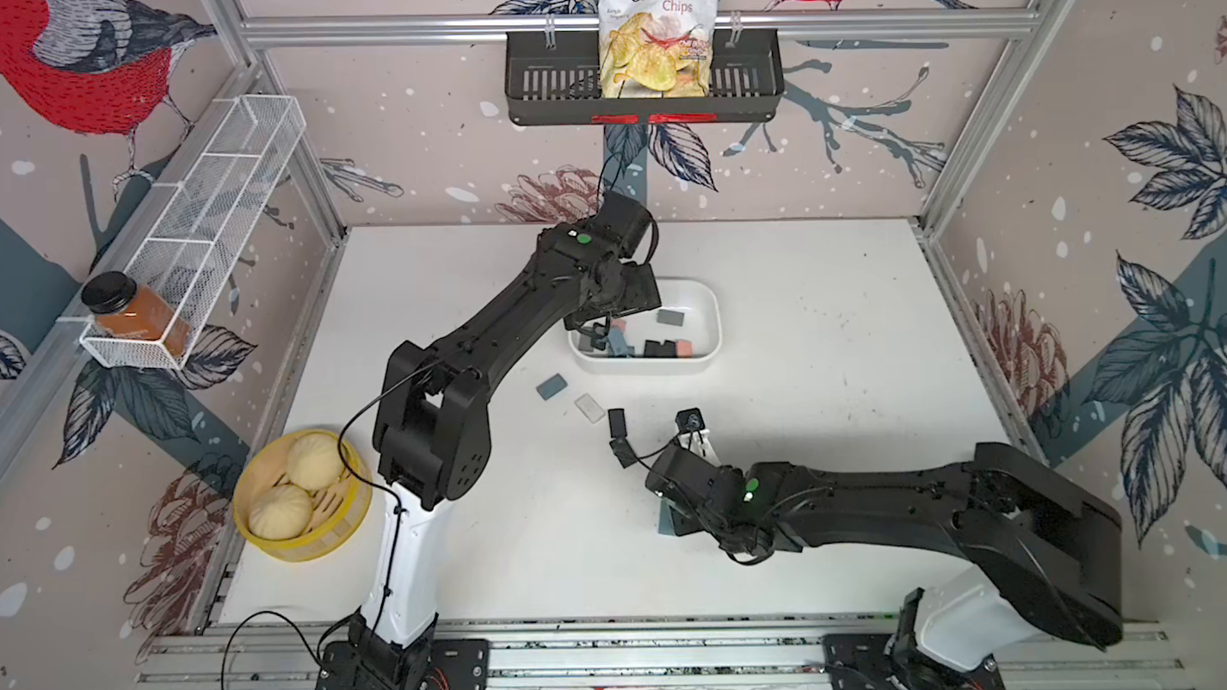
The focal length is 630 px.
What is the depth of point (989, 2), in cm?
95.6
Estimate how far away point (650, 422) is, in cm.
96.2
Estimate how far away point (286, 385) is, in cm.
107.2
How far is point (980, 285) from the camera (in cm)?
113.3
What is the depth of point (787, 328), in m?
1.07
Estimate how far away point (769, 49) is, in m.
0.94
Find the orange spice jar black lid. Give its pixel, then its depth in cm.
(121, 305), 60.3 cm
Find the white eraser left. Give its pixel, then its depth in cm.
(585, 403), 97.8 cm
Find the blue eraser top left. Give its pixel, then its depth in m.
(552, 385), 0.999 m
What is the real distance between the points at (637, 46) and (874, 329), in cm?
62.1
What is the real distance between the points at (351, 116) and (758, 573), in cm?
96.4
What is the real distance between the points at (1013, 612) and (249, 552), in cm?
86.9
